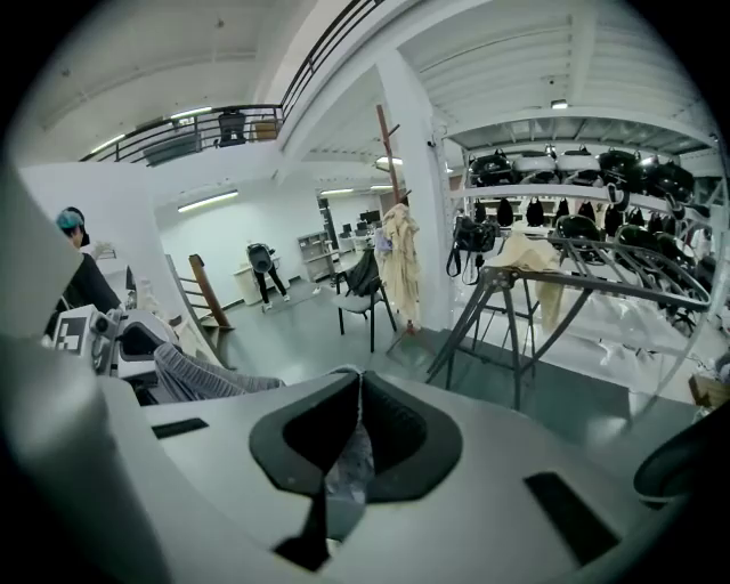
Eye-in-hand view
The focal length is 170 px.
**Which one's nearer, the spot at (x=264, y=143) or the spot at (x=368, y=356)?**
The spot at (x=368, y=356).

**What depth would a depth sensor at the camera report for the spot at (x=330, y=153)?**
2.90 meters.

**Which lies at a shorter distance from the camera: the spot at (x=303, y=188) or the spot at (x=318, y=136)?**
The spot at (x=318, y=136).

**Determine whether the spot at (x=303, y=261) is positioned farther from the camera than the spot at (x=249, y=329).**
Yes.

